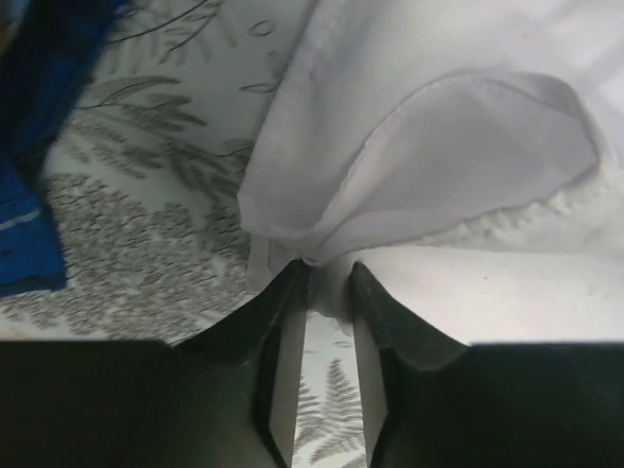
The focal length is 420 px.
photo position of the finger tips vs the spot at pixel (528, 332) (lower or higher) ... Higher
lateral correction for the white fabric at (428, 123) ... Right by 3.0 cm
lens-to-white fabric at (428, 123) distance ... 12.5 cm
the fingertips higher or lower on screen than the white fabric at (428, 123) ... Lower
